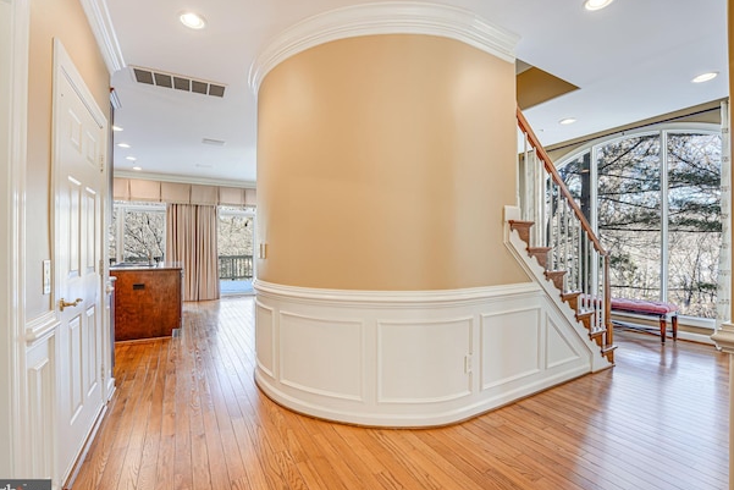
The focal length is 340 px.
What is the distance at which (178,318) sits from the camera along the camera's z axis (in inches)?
179

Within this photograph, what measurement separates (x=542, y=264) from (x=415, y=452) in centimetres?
179

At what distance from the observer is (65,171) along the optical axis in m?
1.72

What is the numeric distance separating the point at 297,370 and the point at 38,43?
224 centimetres

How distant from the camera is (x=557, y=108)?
13.6 feet

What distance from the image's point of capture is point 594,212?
541cm

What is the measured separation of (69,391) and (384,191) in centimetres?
208

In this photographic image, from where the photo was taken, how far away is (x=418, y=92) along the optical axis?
231cm

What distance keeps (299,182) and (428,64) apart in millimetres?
1187

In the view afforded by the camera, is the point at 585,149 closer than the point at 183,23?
No

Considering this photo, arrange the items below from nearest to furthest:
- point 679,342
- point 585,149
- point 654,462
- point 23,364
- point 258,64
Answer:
point 23,364 → point 654,462 → point 258,64 → point 679,342 → point 585,149

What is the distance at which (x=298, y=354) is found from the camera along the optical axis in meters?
2.47

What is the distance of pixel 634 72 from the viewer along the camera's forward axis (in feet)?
10.8

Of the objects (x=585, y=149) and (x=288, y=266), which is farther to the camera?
(x=585, y=149)

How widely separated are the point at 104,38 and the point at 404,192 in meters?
2.32

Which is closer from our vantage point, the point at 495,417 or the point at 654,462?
the point at 654,462

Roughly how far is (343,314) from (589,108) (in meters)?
3.95

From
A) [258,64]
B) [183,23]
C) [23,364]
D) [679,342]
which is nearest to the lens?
[23,364]

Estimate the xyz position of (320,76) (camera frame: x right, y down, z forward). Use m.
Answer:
(-0.33, -1.18, 2.40)

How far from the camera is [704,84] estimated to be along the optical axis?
11.8 ft

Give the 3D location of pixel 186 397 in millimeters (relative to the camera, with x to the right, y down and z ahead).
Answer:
(-1447, 1221, 2698)

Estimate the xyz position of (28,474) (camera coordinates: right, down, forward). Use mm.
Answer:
(-1309, 888, 1288)

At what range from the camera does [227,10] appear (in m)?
2.24
